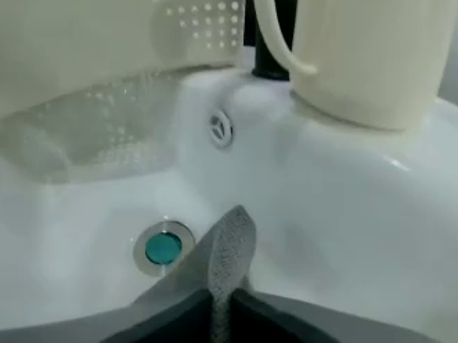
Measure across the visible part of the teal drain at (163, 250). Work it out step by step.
Physical size ≈ 3.4 cm
Endpoints: (163, 231), (163, 266)
Size in pixels = 266 − 231 = 35 px
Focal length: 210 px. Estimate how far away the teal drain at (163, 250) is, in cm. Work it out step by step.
Distance = focal length × physical size / size in pixels = 210 × 3.4 / 35 = 20.4 cm
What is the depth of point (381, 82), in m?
0.08
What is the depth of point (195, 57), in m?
0.17
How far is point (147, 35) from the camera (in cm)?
15.1
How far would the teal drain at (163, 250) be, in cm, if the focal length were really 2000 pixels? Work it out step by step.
Distance = focal length × physical size / size in pixels = 2000 × 3.4 / 35 = 194.3 cm
